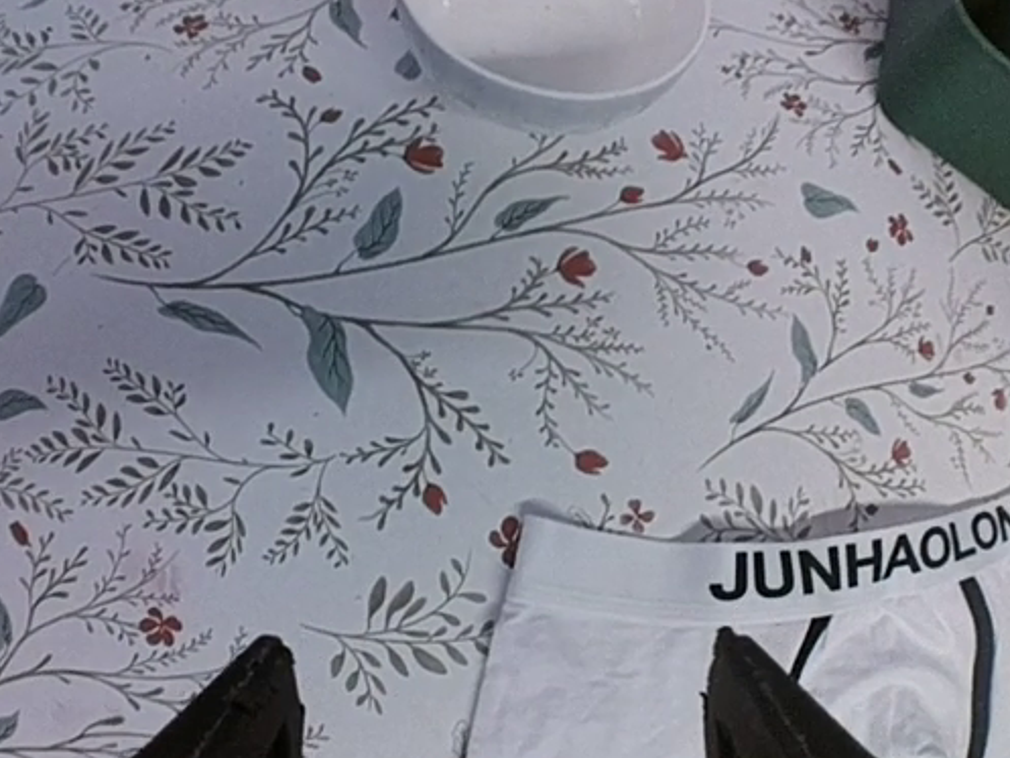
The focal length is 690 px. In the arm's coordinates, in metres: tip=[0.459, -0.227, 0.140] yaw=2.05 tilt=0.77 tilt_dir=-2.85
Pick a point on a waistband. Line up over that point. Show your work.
Waistband: pixel (582, 567)
Where the gripper would land: (436, 599)
Gap right in the image ≈ 0.051 m
Gap up in the image ≈ 0.009 m
Image right, in the arm's axes = (cos(yaw), sin(yaw)) = (cos(2.05), sin(2.05)) = (-0.461, 0.887)
Image up, in the arm's axes = (-sin(yaw), cos(yaw)) = (-0.887, -0.461)
Move = gap right · image right + gap up · image up = 0.051 · (-0.461, 0.887) + 0.009 · (-0.887, -0.461) = (-0.031, 0.041) m
New position = tip + move = (0.459, -0.227) + (-0.031, 0.041) = (0.428, -0.186) m
Distance to move = √((-0.031)² + 0.041²) = 0.051 m
Lined up to begin with (within 0.02 m)? 0.051 ≥ 0.02, so no
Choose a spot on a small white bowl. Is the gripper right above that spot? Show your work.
Small white bowl: pixel (555, 7)
Where the gripper would land: (436, 599)
Gap right in the image ≈ 0.041 m
Gap up in the image ≈ 0.231 m
Image right, in the arm's axes = (cos(yaw), sin(yaw)) = (cos(2.05), sin(2.05)) = (-0.461, 0.887)
Image up, in the arm's axes = (-sin(yaw), cos(yaw)) = (-0.887, -0.461)
Move = gap right · image right + gap up · image up = 0.041 · (-0.461, 0.887) + 0.231 · (-0.887, -0.461) = (-0.224, -0.070) m
New position = tip + move = (0.459, -0.227) + (-0.224, -0.070) = (0.235, -0.297) m
Distance to move = √((-0.224)² + (-0.070)²) = 0.235 m
Lined up (within 0.02 m)? 0.235 ≥ 0.02, so no
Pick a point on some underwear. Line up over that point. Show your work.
Underwear: pixel (948, 637)
Where the gripper would land: (436, 599)
Gap right in the image ≈ 0.224 m
Gap up in the image ≈ -0.039 m
Image right, in the arm's axes = (cos(yaw), sin(yaw)) = (cos(2.05), sin(2.05)) = (-0.461, 0.887)
Image up, in the arm's axes = (-sin(yaw), cos(yaw)) = (-0.887, -0.461)
Move = gap right · image right + gap up · image up = 0.224 · (-0.461, 0.887) + (-0.039) · (-0.887, -0.461) = (-0.069, 0.217) m
New position = tip + move = (0.459, -0.227) + (-0.069, 0.217) = (0.390, -0.010) m
Distance to move = √((-0.069)² + 0.217²) = 0.228 m
Lined up to begin with (within 0.02 m)? 0.228 ≥ 0.02, so no
